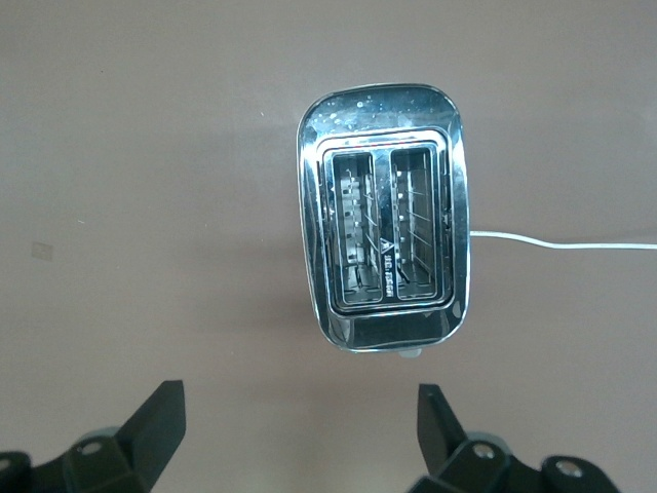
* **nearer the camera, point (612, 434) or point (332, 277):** point (332, 277)
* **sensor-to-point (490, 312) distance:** 57.2 centimetres
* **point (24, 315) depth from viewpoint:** 57.1 centimetres
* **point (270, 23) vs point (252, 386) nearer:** point (270, 23)
